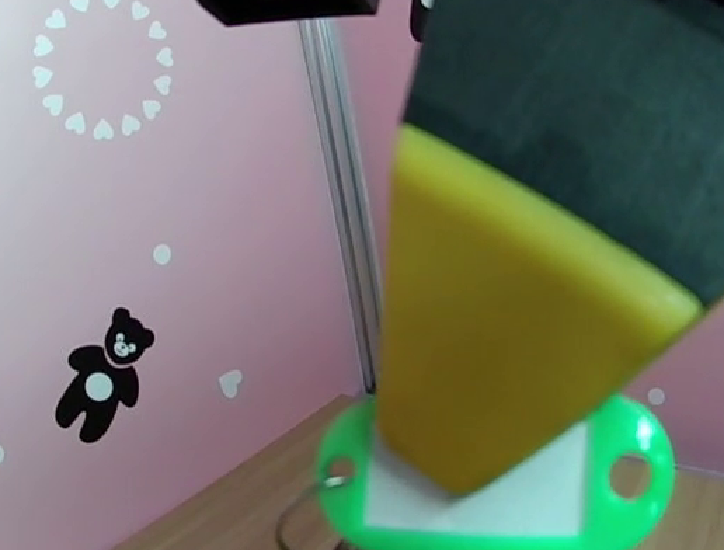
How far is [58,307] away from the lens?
540 mm

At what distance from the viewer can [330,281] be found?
0.847 m

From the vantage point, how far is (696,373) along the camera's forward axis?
59.0cm

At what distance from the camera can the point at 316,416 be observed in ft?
2.680

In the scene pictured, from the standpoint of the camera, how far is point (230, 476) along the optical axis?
27.32 inches

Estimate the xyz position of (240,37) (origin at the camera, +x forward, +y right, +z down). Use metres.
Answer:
(0.708, -0.151, -0.310)

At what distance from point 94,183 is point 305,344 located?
371 mm

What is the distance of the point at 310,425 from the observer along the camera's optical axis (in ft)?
2.596

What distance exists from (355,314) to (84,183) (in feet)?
1.486

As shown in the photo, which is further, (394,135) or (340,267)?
(340,267)

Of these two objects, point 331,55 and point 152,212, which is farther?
point 331,55

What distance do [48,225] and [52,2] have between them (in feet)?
0.805

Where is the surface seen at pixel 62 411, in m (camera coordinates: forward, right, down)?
(0.542, -0.309, 0.139)

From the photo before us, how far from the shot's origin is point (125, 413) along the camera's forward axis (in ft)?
1.967

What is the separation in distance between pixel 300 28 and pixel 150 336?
1.548 feet

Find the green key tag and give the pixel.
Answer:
(542, 508)

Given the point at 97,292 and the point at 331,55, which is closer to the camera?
the point at 97,292

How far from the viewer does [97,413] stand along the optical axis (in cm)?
57.2
